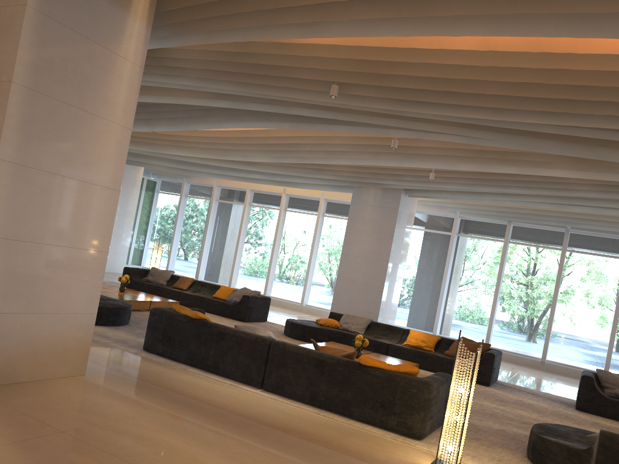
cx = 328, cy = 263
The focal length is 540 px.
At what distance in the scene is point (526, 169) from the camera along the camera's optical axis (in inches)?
329

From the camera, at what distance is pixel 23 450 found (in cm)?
344

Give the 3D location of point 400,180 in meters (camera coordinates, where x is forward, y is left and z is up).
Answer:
(11.37, -1.54, 1.75)

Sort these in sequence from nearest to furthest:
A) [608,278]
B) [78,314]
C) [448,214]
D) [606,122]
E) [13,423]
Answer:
[13,423]
[78,314]
[606,122]
[608,278]
[448,214]

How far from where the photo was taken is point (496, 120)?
6293mm

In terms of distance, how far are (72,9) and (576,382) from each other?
11.6 m

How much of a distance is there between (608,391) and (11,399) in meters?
8.21

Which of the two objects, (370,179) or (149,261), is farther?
(149,261)

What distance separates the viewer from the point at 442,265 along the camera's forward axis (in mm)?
14625

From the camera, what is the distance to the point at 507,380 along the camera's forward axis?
10.3 metres

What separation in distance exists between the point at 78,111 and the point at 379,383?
382 cm

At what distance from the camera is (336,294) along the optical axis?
1301cm

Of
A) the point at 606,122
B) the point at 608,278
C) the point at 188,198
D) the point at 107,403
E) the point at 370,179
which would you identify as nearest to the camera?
the point at 107,403

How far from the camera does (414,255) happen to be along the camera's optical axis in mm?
14994

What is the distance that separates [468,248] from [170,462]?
11.9 meters

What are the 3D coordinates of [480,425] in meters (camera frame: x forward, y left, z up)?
(6.29, -1.79, -1.91)

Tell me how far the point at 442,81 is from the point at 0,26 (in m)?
4.24

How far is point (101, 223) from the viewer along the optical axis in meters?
5.23

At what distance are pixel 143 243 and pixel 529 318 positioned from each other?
42.9 feet

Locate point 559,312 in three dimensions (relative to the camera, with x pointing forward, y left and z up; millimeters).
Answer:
(13236, -5713, -1228)

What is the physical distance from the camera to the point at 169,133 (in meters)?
12.4

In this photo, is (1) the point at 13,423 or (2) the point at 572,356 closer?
(1) the point at 13,423
